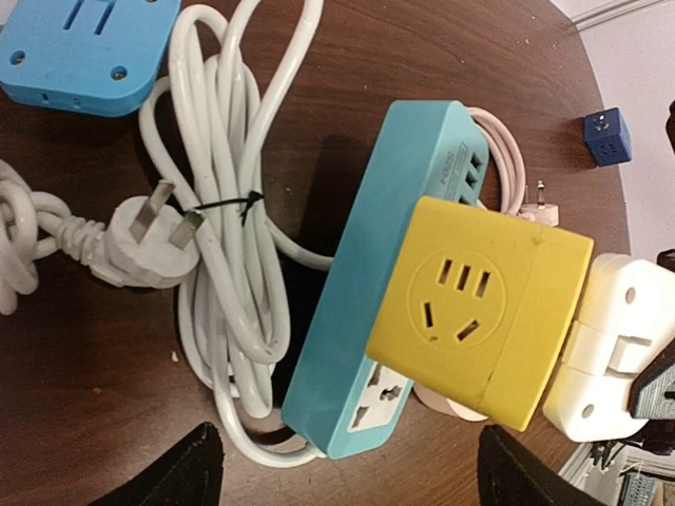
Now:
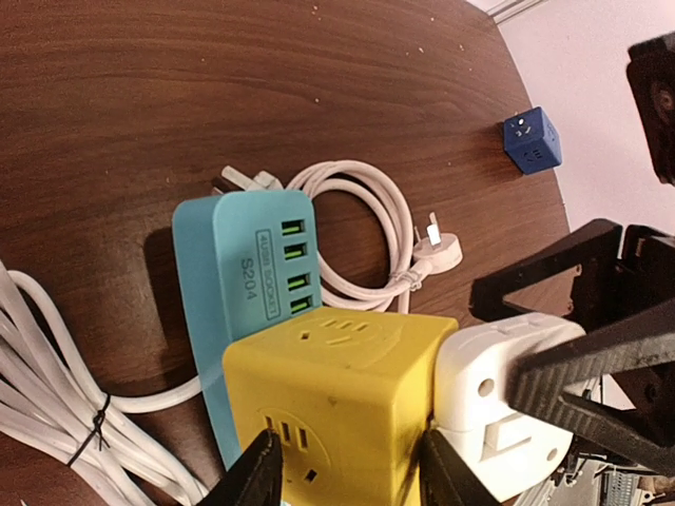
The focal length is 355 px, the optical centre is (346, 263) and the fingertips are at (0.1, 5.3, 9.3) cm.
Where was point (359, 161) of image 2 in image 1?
[494, 116]
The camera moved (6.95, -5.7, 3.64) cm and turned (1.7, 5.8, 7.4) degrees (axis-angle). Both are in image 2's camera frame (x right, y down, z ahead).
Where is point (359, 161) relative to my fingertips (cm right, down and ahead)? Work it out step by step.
Match in image 1: (494, 116)
Lens distortion: too large to triangulate
Estimated depth ~ 22.8 cm
Right of the camera ~ 0.8 cm
Down from the camera ~ -6.7 cm
From the fingertips = (right, down, depth) - fingertips = (0.8, -6.7, 22.8) - (0.1, 5.3, 9.3) = (0.7, -12.0, 13.5) cm
Is that point where the fingertips would close? no
